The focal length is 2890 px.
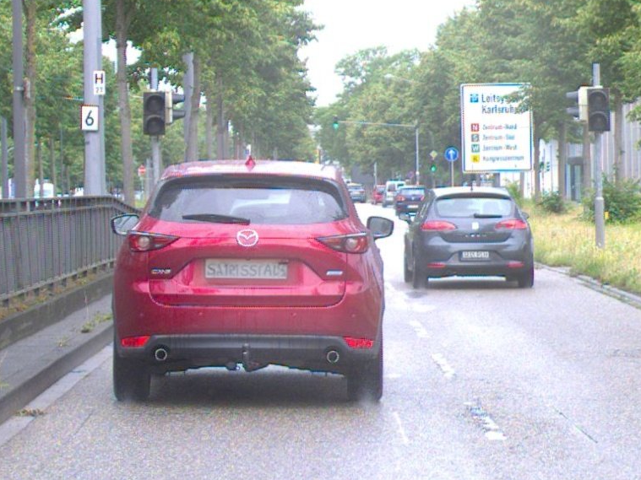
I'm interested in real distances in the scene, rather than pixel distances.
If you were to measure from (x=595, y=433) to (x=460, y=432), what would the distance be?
86 centimetres

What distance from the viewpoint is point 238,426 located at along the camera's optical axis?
720 inches

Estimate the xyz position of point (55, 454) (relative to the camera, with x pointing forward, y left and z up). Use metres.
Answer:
(16.22, 1.48, -1.19)

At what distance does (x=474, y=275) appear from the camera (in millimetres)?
40690

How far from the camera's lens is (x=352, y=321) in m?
18.6

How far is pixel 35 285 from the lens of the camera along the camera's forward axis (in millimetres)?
25929

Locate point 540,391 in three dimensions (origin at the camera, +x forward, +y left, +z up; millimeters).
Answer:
(21616, -1639, -1131)

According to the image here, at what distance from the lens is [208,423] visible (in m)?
18.3

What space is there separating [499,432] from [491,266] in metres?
22.8

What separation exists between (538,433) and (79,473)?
11.5 feet

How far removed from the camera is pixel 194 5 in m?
54.8

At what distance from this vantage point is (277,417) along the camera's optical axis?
18710mm

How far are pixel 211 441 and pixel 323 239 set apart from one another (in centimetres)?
201

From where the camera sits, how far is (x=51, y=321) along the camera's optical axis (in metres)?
25.3

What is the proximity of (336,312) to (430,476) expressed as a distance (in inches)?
141

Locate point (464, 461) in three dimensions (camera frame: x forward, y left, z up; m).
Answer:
(15.89, -0.80, -1.21)

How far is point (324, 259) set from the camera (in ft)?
60.7
